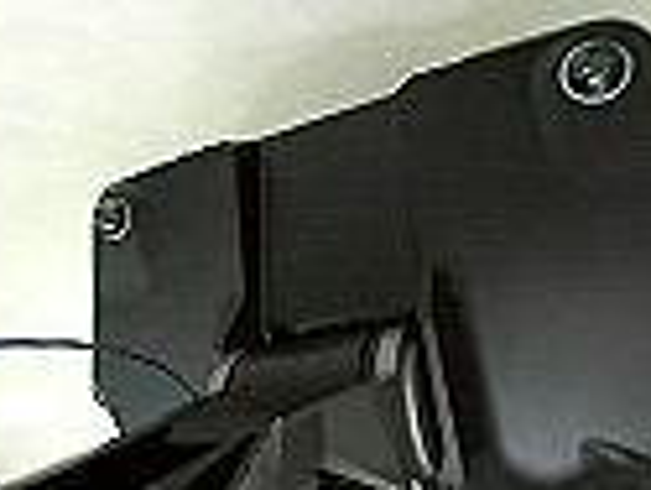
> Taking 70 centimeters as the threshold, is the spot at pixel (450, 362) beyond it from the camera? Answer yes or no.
No.
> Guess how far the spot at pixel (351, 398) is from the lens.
Roughly 29.8 centimeters.
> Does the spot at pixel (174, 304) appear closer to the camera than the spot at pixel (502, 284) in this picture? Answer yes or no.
No.
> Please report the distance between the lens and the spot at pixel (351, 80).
Roughly 76.4 centimeters.
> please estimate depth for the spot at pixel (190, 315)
Roughly 52.6 centimeters.
